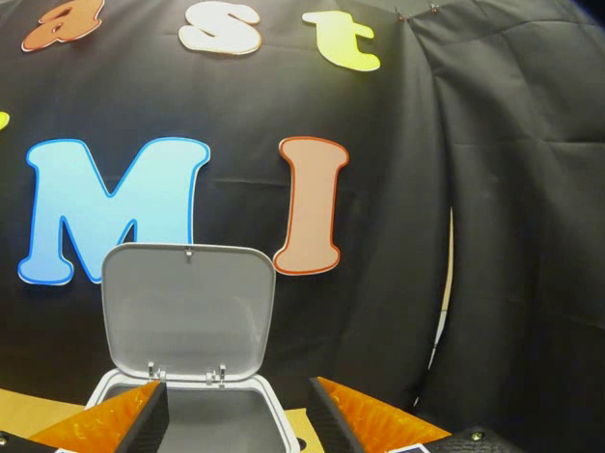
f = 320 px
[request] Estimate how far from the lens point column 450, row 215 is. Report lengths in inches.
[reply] roughly 26 inches
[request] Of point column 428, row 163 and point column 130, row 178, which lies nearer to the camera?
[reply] point column 130, row 178
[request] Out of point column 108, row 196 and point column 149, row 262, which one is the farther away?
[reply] point column 108, row 196
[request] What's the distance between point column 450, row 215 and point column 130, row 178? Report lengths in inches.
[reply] roughly 27 inches
